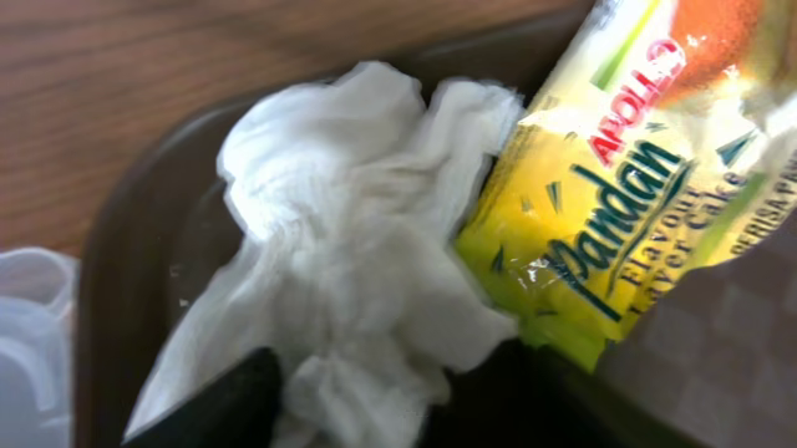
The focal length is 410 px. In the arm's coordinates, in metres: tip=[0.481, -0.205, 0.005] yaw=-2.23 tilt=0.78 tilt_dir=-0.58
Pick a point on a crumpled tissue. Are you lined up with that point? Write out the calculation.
Crumpled tissue: pixel (363, 249)
Spot straight below the gripper: (397, 367)
Offset right in the image ≈ -0.006 m
Offset up in the image ≈ 0.024 m
Image right, in the arm's axes = (cos(yaw), sin(yaw)) = (cos(-2.23), sin(-2.23)) = (-0.612, -0.790)
Image up, in the arm's axes = (-sin(yaw), cos(yaw)) = (0.790, -0.612)
Move = offset right * image right + offset up * image up = -0.006 * (-0.612, -0.790) + 0.024 * (0.790, -0.612) = (0.023, -0.010) m
Target = tip + move = (0.481, -0.205) + (0.023, -0.010) = (0.504, -0.215) m
Distance to move = sqrt(0.023^2 + (-0.010)^2) = 0.025 m
Lined up (within 0.02 m)? 0.025 >= 0.02, so no
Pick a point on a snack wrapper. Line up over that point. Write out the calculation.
Snack wrapper: pixel (623, 187)
Spot straight below the gripper: (397, 367)
Offset right in the image ≈ 0.053 m
Offset up in the image ≈ 0.040 m
Image right, in the arm's axes = (cos(yaw), sin(yaw)) = (cos(-2.23), sin(-2.23)) = (-0.612, -0.790)
Image up, in the arm's axes = (-sin(yaw), cos(yaw)) = (0.790, -0.612)
Move = offset right * image right + offset up * image up = 0.053 * (-0.612, -0.790) + 0.040 * (0.790, -0.612) = (-0.001, -0.066) m
Target = tip + move = (0.481, -0.205) + (-0.001, -0.066) = (0.480, -0.271) m
Distance to move = sqrt((-0.001)^2 + (-0.066)^2) = 0.066 m
Already lined up (within 0.02 m)? 0.066 >= 0.02, so no
